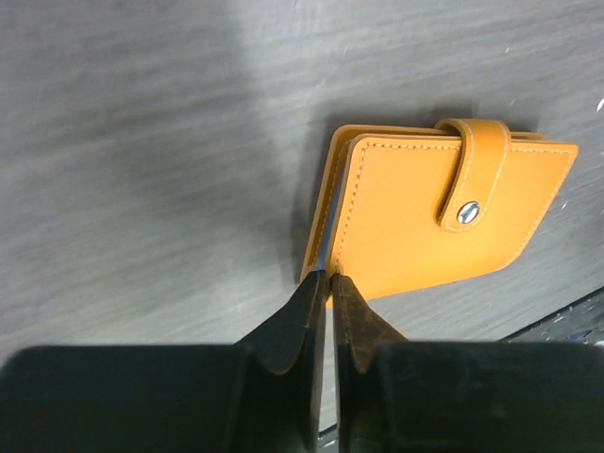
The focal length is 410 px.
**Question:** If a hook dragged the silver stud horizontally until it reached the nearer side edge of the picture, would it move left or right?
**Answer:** Right

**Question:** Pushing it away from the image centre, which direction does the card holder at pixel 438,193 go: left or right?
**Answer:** Right

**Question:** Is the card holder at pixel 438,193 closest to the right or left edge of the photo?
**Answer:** Right

